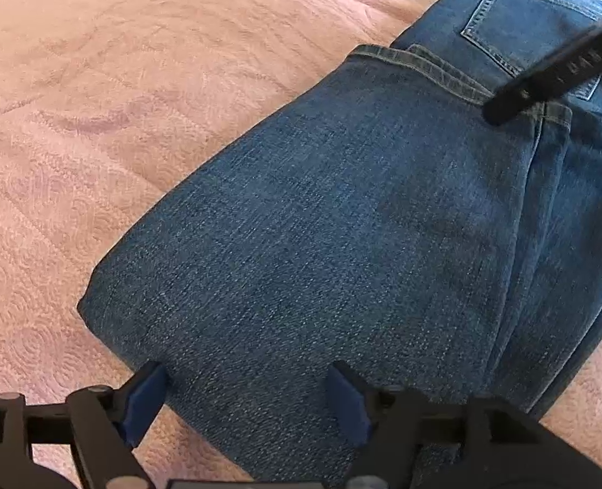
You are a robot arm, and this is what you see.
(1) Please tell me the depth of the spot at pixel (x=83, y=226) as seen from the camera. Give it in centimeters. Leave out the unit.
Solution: 19.0
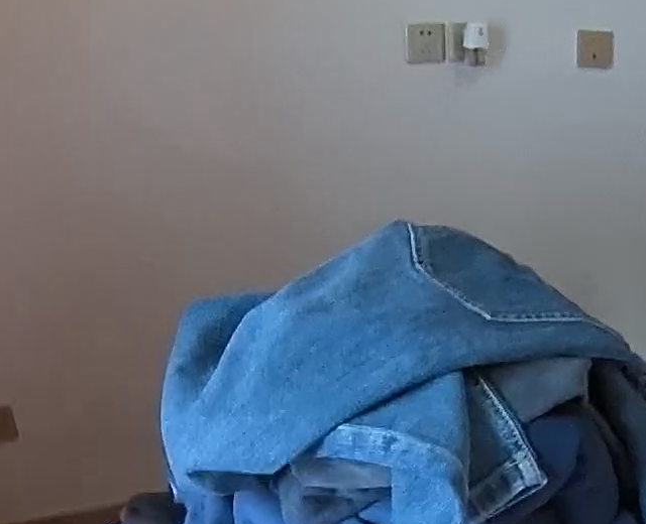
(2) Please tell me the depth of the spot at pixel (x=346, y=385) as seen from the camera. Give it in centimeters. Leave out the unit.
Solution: 37.6
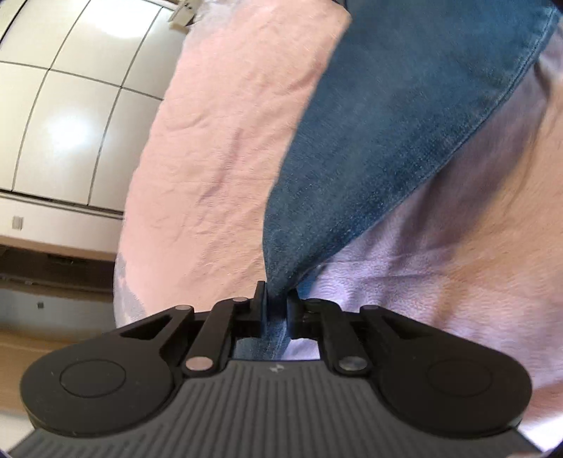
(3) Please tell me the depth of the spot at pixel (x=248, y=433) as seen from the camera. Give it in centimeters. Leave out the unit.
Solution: 4.1
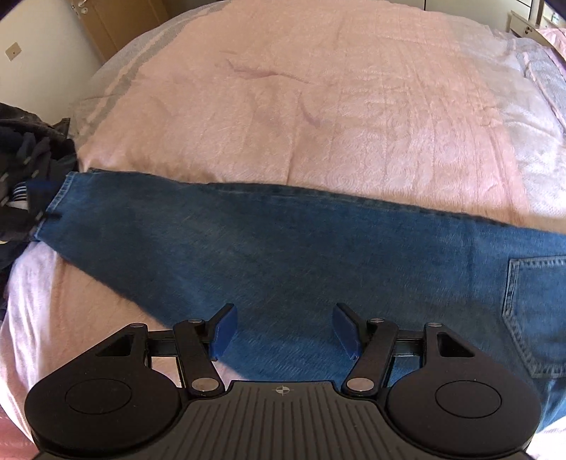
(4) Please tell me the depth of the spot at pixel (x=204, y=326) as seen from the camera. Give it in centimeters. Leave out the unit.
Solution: 9.8
